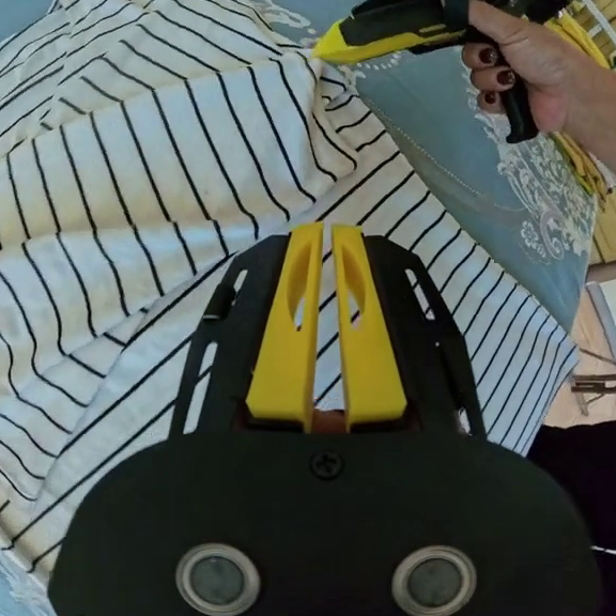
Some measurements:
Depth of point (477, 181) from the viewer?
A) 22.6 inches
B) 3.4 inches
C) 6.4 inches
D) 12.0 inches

D) 12.0 inches

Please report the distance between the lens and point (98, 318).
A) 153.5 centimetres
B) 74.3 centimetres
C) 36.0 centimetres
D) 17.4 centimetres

D) 17.4 centimetres

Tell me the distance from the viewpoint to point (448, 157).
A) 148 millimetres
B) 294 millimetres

B) 294 millimetres

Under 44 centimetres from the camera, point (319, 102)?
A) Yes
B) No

A) Yes

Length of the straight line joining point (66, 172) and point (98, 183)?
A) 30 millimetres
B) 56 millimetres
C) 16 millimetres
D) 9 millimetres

A) 30 millimetres

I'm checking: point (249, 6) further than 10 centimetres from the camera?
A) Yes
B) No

A) Yes

